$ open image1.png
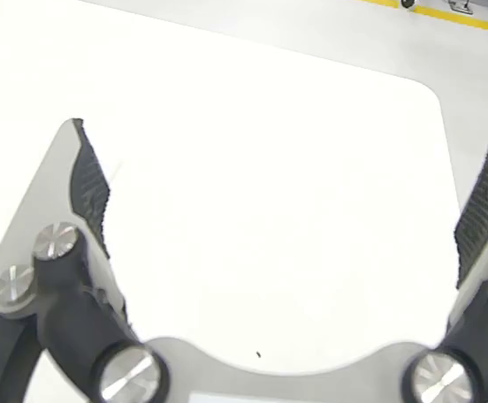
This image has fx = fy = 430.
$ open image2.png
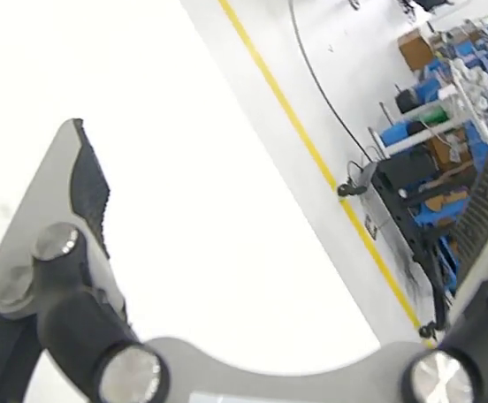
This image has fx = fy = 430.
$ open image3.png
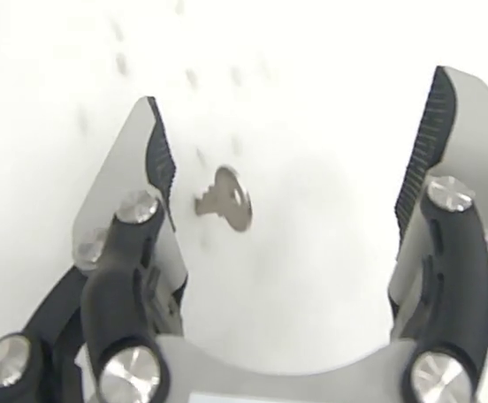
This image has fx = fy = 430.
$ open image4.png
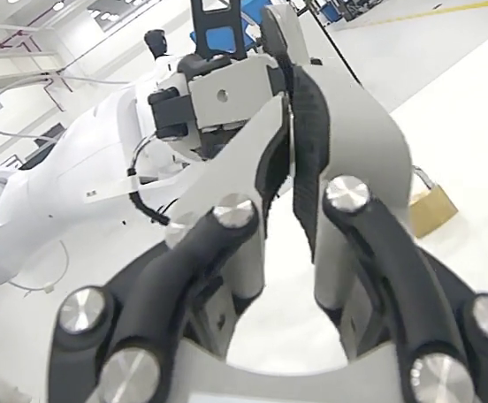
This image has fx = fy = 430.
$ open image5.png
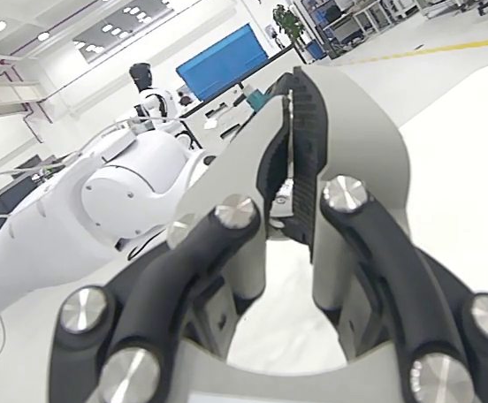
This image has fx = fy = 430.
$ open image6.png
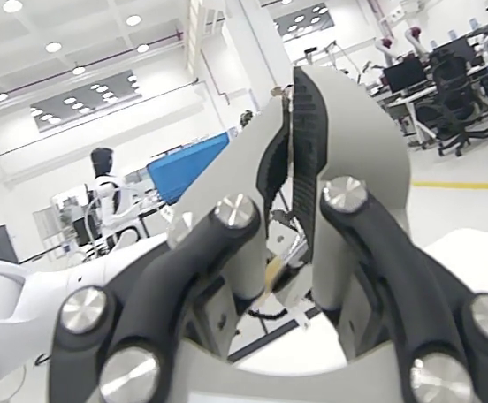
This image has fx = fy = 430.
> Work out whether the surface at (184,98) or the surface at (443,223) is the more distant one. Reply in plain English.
Farther: the surface at (184,98)
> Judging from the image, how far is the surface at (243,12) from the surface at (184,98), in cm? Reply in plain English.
They're about 200.4 centimetres apart.
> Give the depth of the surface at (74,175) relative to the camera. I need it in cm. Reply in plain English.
It's about 672.6 centimetres away.
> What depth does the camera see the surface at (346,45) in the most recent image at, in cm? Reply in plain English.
Close to 632.9 centimetres.
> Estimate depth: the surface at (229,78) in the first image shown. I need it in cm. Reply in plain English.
42.9 centimetres or so.
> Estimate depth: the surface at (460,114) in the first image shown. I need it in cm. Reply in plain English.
It's roughly 156.4 centimetres from the lens.
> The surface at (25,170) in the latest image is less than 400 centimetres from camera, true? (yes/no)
No.
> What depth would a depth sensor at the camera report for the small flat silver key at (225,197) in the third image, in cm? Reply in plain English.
Depth: 15.5 centimetres.
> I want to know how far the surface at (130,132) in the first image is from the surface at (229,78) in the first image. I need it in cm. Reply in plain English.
It's about 12.2 centimetres.
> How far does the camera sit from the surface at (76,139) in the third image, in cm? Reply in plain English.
Around 14.0 centimetres.
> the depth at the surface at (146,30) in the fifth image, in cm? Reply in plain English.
Approximately 639.9 centimetres.
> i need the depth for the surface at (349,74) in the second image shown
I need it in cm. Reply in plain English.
Roughly 341.2 centimetres from the viewpoint.
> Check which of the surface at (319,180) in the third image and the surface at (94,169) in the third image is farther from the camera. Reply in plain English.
That would be the surface at (319,180) in the third image.
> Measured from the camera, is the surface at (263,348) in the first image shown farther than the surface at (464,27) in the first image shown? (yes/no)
No.
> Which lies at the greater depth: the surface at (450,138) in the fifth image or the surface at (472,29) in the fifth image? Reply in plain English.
the surface at (472,29) in the fifth image
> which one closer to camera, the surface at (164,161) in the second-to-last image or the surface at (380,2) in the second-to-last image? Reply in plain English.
That's the surface at (164,161) in the second-to-last image.
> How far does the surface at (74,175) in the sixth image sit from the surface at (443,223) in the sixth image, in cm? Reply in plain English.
That's roughly 555.3 centimetres.
